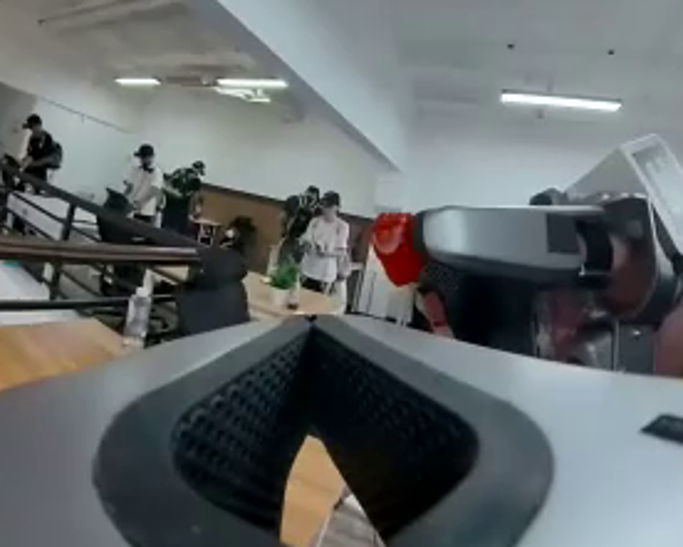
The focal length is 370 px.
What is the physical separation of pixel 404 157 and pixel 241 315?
10.030 ft

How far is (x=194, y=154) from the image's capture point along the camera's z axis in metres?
5.12

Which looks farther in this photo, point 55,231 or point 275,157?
point 275,157

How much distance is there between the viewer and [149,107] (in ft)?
17.27

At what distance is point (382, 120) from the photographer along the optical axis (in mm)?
3084

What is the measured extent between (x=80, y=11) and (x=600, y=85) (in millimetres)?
5989

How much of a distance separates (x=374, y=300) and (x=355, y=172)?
154.6cm

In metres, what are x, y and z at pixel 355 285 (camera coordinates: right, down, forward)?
(0.155, 0.146, 4.478)

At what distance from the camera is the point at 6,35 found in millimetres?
3199

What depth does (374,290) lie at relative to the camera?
439.1 centimetres

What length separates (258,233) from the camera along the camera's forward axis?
5.00m

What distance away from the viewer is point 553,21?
89.83 inches

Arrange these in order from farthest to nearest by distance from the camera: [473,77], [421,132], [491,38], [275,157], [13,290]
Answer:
[275,157]
[421,132]
[473,77]
[491,38]
[13,290]

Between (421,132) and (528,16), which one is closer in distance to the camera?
(528,16)

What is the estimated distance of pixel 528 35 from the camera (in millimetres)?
2530

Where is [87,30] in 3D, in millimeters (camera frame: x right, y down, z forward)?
(-3472, -3011, 3653)

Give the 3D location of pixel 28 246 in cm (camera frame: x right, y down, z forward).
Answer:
(-86.8, -1.2, 88.3)

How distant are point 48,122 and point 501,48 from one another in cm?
578.2

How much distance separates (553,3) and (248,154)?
405.9cm

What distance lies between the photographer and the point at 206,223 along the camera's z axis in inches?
200.98

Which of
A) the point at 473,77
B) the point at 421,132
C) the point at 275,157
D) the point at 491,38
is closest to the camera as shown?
the point at 491,38

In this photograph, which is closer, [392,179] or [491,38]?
[491,38]

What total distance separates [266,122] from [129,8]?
2326mm
